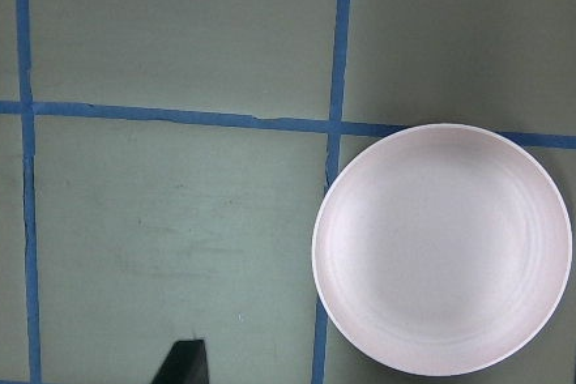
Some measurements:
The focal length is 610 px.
Prompt: Relative to my gripper, is the plate located at [442, 237] on the left or the right? Reply in plain English.
Response: Easy: right.

Prompt: By how much should the gripper move forward to bring its tips level with the plate located at [442, 237]? Roughly is fine. Reply in plain English.
Response: The plate located at [442, 237] is 32 cm ahead.

